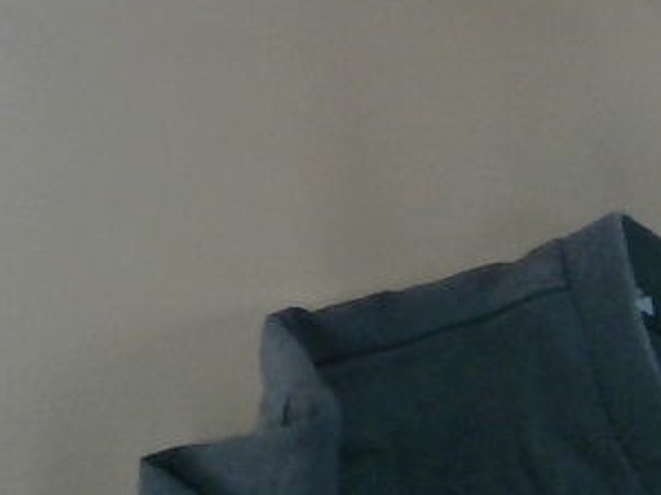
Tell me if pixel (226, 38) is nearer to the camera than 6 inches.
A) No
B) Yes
A) No
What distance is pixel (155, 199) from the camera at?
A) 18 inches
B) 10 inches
B) 10 inches
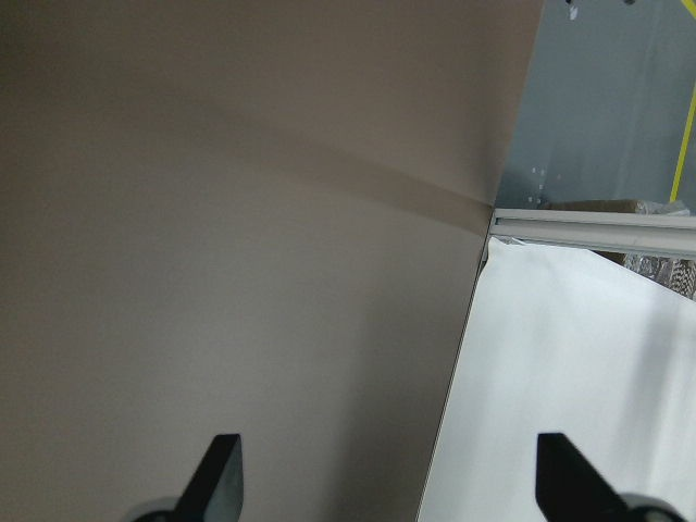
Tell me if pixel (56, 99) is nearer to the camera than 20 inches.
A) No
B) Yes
B) Yes
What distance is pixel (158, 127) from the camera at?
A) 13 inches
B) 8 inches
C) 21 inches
A) 13 inches
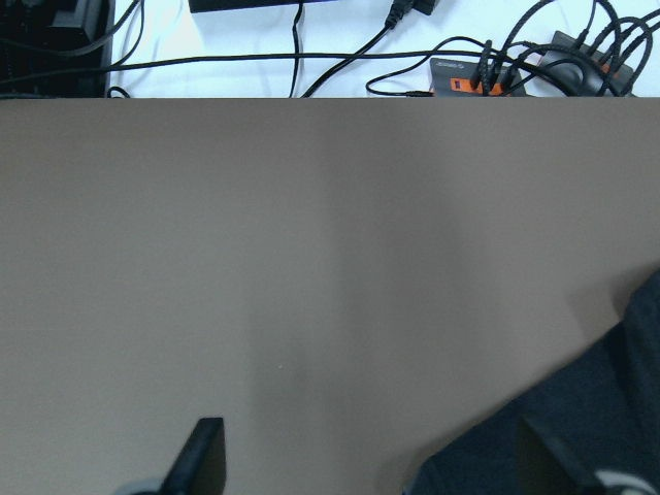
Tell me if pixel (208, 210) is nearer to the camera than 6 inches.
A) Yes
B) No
B) No
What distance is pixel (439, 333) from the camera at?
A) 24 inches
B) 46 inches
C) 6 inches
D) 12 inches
D) 12 inches
